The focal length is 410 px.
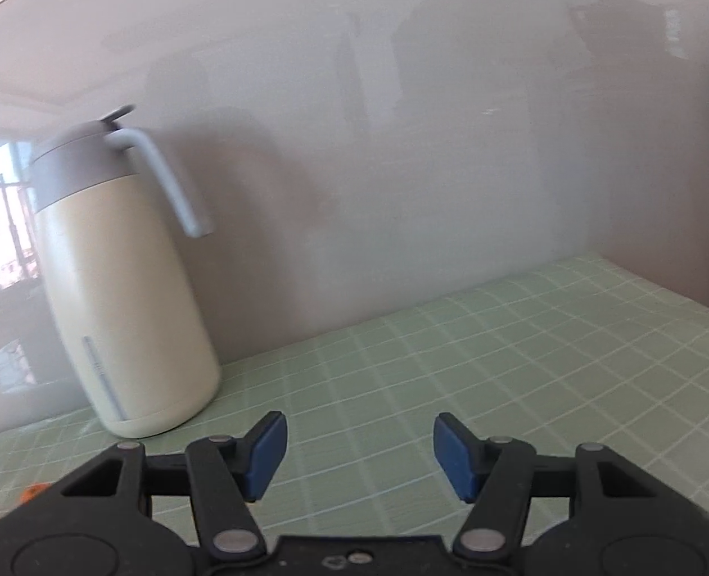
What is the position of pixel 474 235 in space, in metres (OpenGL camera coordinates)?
(0.138, 0.063, -0.472)

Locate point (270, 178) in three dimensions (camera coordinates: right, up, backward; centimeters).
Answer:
(-8.6, 11.3, -41.6)

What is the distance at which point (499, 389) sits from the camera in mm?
278

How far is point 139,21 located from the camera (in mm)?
344

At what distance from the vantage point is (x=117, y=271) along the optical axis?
28.8 cm

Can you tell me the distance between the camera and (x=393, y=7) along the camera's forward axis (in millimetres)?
393

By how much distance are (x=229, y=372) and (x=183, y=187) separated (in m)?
0.195

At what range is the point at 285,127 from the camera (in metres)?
0.408

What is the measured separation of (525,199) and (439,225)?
118 mm

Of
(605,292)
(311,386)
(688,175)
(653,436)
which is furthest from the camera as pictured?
(688,175)

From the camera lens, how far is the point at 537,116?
1.484 ft

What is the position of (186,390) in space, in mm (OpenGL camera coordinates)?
(-142, -84, -326)

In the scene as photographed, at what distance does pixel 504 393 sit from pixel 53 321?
47.9cm

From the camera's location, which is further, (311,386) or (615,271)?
(615,271)

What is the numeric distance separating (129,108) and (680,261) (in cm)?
78.3

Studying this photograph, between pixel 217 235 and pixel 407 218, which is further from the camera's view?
pixel 407 218

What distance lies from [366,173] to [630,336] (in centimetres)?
30.1

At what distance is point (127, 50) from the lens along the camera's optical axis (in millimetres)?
351

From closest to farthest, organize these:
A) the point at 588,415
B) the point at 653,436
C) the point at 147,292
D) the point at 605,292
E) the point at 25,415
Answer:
the point at 653,436
the point at 588,415
the point at 147,292
the point at 605,292
the point at 25,415

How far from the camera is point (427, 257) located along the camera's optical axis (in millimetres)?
467

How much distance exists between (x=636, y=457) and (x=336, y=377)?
0.241 metres

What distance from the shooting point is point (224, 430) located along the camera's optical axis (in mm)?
306

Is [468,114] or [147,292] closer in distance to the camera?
[147,292]
